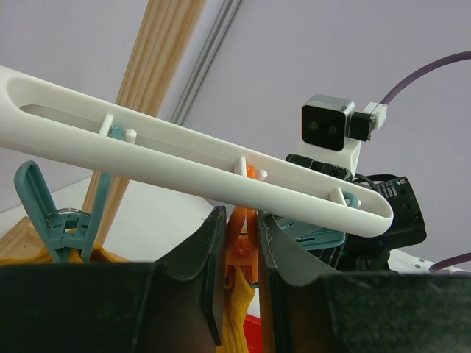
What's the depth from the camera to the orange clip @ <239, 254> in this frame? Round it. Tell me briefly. Looks like 14 cm.
